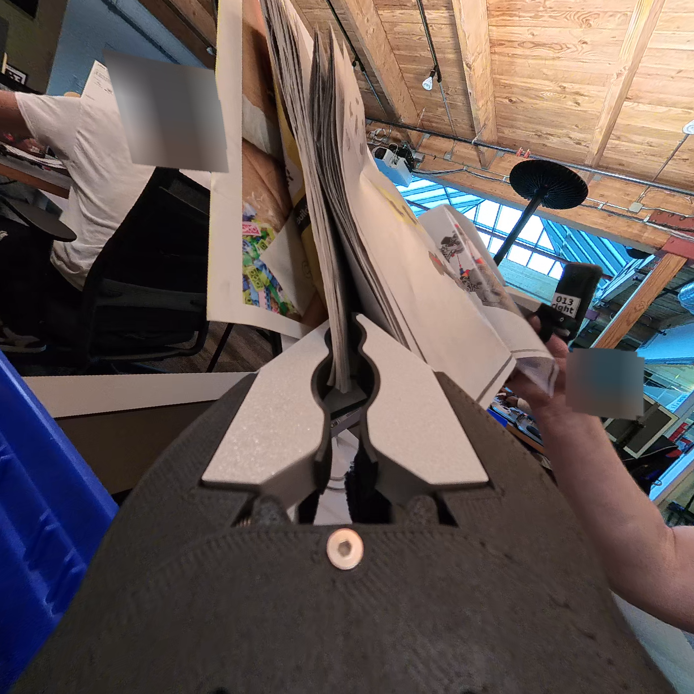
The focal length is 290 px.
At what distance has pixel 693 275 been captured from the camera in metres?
4.36

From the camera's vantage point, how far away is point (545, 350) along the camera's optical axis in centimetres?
31.6

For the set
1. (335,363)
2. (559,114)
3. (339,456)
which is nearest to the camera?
(335,363)

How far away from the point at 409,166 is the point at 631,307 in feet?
11.54

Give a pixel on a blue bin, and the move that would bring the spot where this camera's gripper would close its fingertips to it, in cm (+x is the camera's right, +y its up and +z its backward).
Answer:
(37,488), offset (-14.2, -8.1, 1.8)

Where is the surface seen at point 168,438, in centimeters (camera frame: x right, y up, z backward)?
(-18.3, -9.4, -29.9)

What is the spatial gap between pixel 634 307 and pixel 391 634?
4.72 m

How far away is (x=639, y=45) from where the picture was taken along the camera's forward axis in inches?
79.32

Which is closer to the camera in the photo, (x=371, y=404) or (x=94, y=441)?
(x=371, y=404)

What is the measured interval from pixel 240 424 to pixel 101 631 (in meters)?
0.04

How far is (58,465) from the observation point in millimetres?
131

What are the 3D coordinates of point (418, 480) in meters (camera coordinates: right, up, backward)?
(0.016, -0.029, -0.064)

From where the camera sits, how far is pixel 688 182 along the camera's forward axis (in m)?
3.04

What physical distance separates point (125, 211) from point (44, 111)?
0.905ft

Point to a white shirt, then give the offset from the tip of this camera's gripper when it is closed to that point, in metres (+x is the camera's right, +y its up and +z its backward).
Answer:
[86, 150], offset (-0.749, 0.549, -0.685)

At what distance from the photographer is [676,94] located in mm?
2365

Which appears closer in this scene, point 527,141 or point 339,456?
point 339,456

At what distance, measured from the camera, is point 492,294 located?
321 mm

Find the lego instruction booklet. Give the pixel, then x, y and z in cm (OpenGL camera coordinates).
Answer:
(413,262), at (4.7, 6.0, -20.6)

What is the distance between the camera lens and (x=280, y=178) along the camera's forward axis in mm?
144
